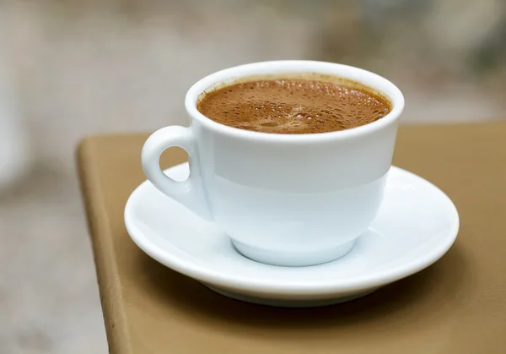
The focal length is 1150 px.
Query: How far away from the viewer does the cup base sit, in centimetres? Tell me briefly.
Result: Approximately 42.3 cm.
Query: farther from camera: the coffee than the saucer rim at 291,286?
Result: yep
Query: Length of the straight line joining the cup base at 293,256 and the white coffee cup at 281,172, in centimetres? Tell me briefly.
Result: approx 3.7 cm
Query: Find the depth of the white coffee cup. Give it in centimetres. Tell me briefly.
Result: Roughly 40.3 cm from the viewpoint.
Query: Give me the direct distance from the cup rim at 287,70 to the saucer rim at 291,286. Give it in centimetres. Tell me briefly.
Result: Close to 12.5 cm.
Query: Tell me if the spot at 389,91 is beyond 80 cm from the camera.
Result: nope
Query: From where this photo was taken, how far away is the cup rim at 287,70, in centimetres? Tell me briefly.
Result: Roughly 47.7 cm.
